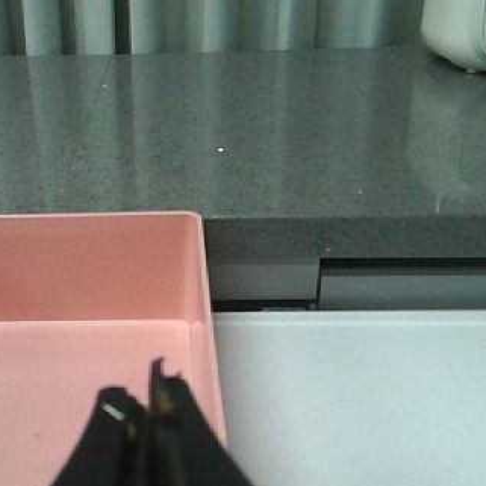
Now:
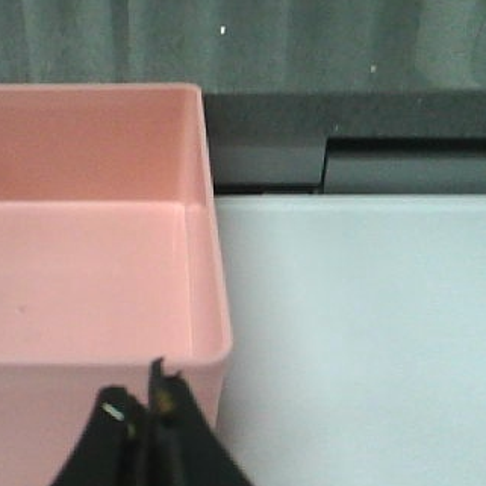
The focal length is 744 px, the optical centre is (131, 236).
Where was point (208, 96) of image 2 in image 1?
[208, 220]
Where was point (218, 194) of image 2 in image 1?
[217, 312]
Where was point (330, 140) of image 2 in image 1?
[323, 259]
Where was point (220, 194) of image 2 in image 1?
[219, 311]
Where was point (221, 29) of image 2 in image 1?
[220, 148]
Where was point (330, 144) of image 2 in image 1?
[324, 263]
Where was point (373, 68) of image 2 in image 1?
[361, 190]
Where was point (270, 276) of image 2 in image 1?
[271, 395]
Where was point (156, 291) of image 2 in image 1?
hidden
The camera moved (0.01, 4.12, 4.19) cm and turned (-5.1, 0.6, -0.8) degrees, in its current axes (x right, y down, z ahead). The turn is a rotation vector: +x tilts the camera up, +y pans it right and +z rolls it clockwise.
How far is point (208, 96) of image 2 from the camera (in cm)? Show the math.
In image 1: (208, 220)
Lens distortion: small
With the camera's turn undone = (208, 220) rotated by (5.1, -0.6, 0.8) degrees = (201, 155)
Shift in y = 155 - 96 = 59 px
Pixels from centre = 155 - 236 = -81 px
Depth = (focal length × move down - pixels from centre × move ahead) / shift = (744 × 4.12 - (-81) × 4.19) / 59 = (3065.28 - (-339.39)) / 59 = 3404.67 / 59 = 57.7 cm
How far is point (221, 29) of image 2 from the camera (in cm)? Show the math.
In image 1: (220, 148)
Lens distortion: small
With the camera's turn undone = (220, 148) rotated by (5.1, -0.6, 0.8) degrees = (215, 81)
Shift in y = 81 - 29 = 52 px
Pixels from centre = 81 - 236 = -155 px
Depth = (focal length × move down - pixels from centre × move ahead) / shift = (744 × 4.12 - (-155) × 4.19) / 52 = (3065.28 - (-649.45)) / 52 = 3714.73 / 52 = 71.4 cm
